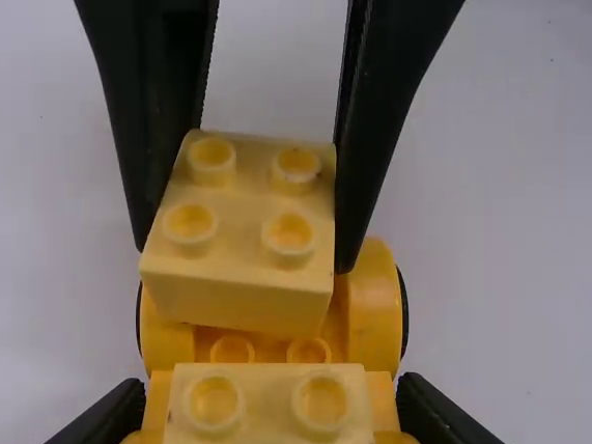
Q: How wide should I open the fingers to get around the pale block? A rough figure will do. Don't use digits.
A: Thirty-two millimetres.
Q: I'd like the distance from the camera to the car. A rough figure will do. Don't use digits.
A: Eighty-four millimetres.
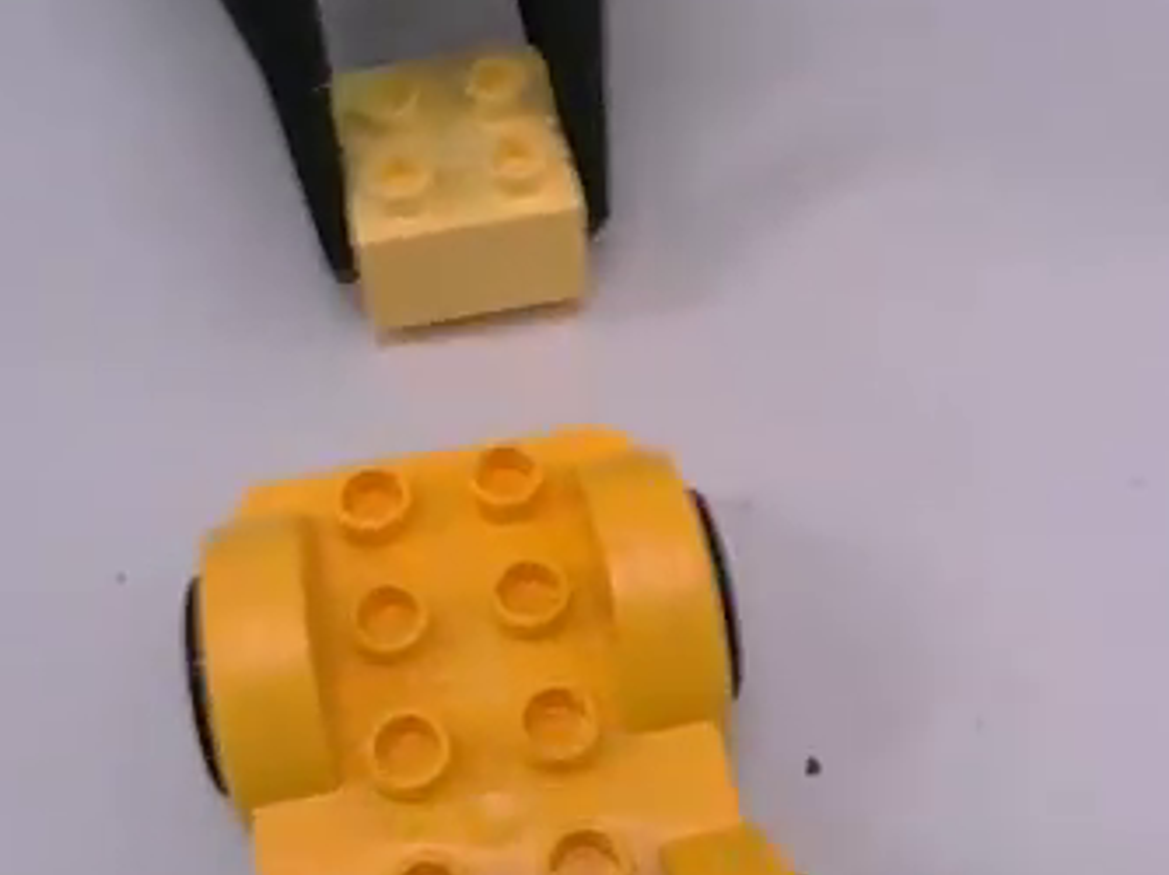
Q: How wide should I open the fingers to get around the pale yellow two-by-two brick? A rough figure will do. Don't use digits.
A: Thirty-three millimetres.
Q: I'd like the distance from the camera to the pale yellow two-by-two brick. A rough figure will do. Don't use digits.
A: One hundred ninety-seven millimetres.
